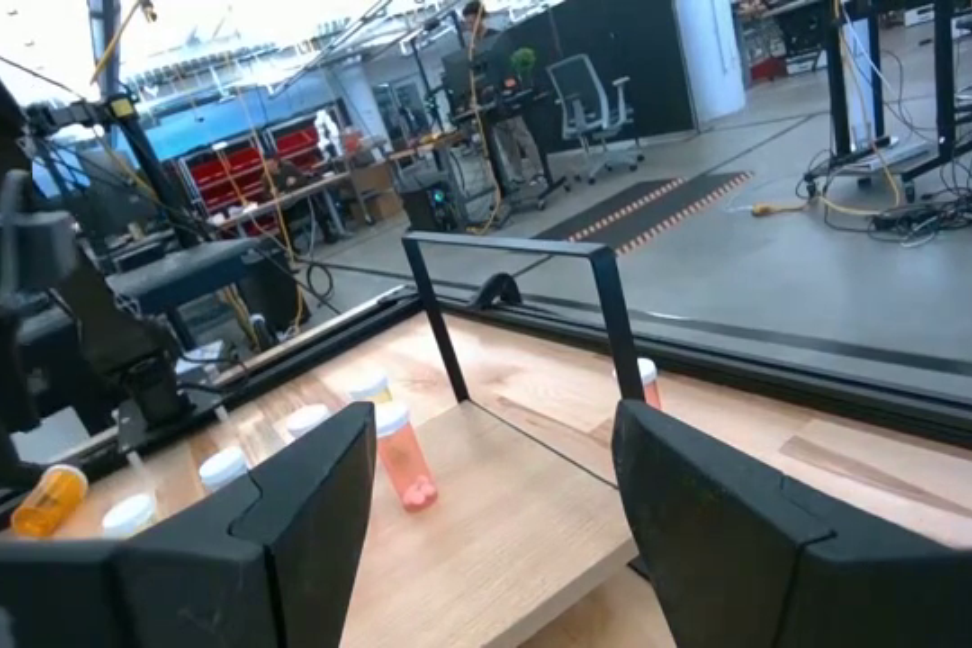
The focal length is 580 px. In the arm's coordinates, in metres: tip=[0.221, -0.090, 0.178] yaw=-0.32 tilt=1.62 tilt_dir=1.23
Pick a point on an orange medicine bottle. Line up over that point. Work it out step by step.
Orange medicine bottle: at (396, 443)
Where the gripper would land: below the image
Gap right in the image ≈ -0.076 m
Gap up in the image ≈ 0.213 m
Image right, in the arm's axes = (cos(yaw), sin(yaw)) = (cos(-0.32), sin(-0.32)) = (0.949, -0.315)
Image up, in the arm's axes = (-sin(yaw), cos(yaw)) = (0.315, 0.949)
Move = gap right · image right + gap up · image up = -0.076 · (0.949, -0.315) + 0.213 · (0.315, 0.949) = (-0.005, 0.226) m
New position = tip + move = (0.221, -0.090) + (-0.005, 0.226) = (0.216, 0.136) m
Distance to move = √((-0.005)² + 0.226²) = 0.226 m
Lined up to begin with (within 0.02 m)? 0.226 ≥ 0.02, so no
